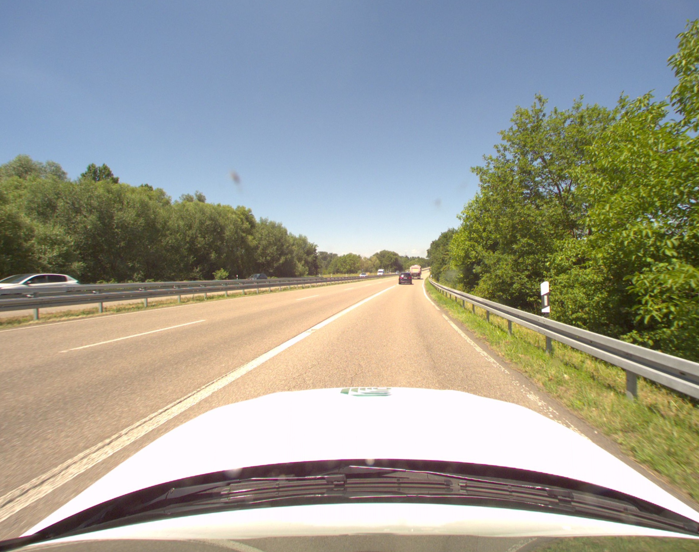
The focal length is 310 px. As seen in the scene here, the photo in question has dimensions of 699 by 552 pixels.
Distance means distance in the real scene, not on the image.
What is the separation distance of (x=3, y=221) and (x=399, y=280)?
37.6m

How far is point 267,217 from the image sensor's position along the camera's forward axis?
6667cm

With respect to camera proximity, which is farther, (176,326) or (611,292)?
(176,326)

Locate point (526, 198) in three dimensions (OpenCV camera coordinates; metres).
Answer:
(6.80, -2.95, 11.70)

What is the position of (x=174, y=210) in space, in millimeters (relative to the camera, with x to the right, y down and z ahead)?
(-24917, -9344, 45684)

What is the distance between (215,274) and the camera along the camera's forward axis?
148ft

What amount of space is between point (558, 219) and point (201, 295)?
18.4 m

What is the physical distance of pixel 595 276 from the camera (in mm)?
5794

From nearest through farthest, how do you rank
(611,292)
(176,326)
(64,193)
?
(611,292), (176,326), (64,193)

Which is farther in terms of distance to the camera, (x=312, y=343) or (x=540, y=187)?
(x=540, y=187)

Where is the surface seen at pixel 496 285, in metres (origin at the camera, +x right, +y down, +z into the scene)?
(6.05, 0.39, 12.62)

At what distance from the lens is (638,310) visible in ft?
14.7

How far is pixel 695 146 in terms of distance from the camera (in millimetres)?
4105

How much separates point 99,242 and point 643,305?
39872mm

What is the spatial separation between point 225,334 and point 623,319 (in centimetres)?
827

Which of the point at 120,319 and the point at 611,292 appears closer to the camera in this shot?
the point at 611,292

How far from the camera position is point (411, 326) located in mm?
8790

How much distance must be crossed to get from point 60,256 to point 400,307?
29065mm

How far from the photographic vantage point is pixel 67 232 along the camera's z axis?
30492 millimetres

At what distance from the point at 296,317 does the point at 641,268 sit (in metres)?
8.64

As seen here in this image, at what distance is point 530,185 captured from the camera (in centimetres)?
1073

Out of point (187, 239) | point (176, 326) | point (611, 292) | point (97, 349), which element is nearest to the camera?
point (611, 292)

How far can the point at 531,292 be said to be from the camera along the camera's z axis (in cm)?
1056
